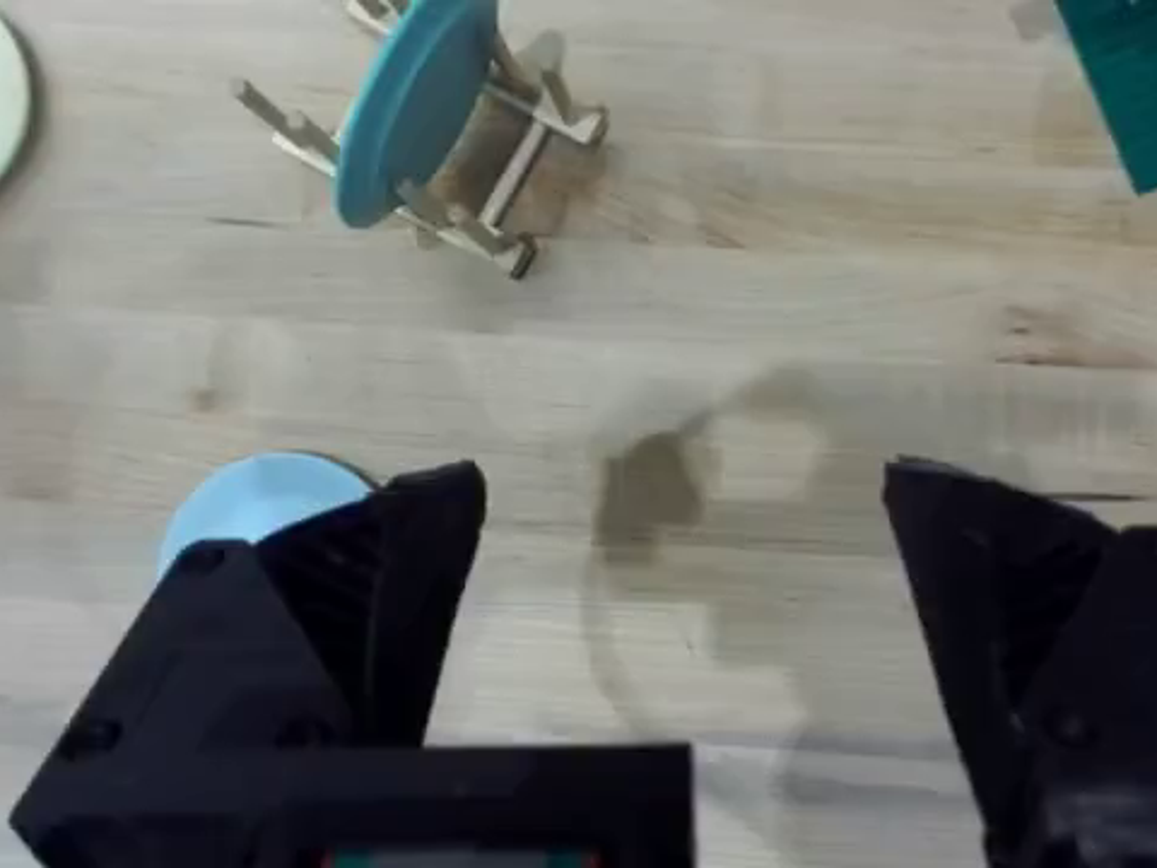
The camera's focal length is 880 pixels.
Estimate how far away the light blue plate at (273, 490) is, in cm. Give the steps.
Actual size ~ 8.5 cm
Edge pixels: (167, 534), (338, 463)
Size in the image = sqrt((338 - 167)**2 + (534 - 463)**2) = 185 px
Distance = focal length * actual size / size in the image = 880 * 8.5 / 185 = 40.4 cm
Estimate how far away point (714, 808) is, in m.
0.394
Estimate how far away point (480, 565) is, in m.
0.402
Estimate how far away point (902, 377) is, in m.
0.398
